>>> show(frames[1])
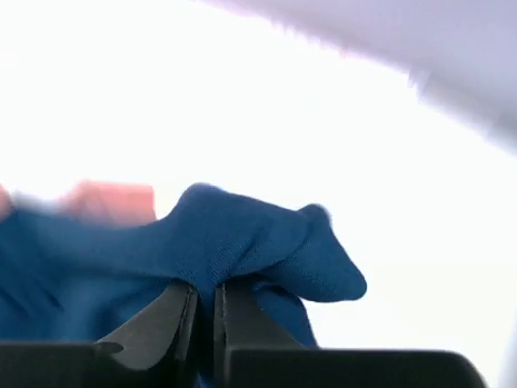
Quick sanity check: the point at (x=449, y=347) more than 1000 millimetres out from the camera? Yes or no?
no
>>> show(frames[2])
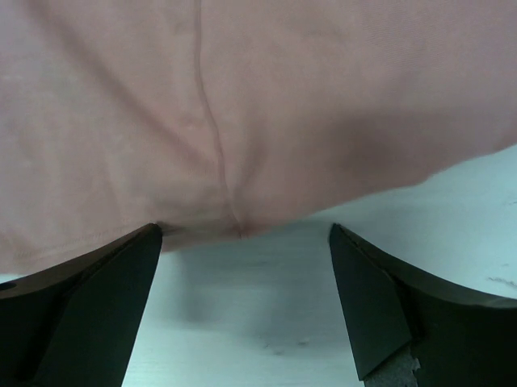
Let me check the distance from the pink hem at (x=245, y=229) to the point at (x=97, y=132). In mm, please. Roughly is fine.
Close to 84 millimetres.
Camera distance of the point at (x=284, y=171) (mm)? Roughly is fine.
The depth is 143 millimetres.
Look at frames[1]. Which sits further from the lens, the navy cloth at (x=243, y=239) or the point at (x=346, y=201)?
I think the point at (x=346, y=201).
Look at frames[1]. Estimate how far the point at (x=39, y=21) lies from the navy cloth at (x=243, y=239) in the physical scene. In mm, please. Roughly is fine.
My estimate is 487 millimetres.
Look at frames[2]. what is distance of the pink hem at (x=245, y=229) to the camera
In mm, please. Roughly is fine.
That's 154 millimetres.
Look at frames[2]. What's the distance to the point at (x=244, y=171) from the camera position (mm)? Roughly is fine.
146 millimetres or so.
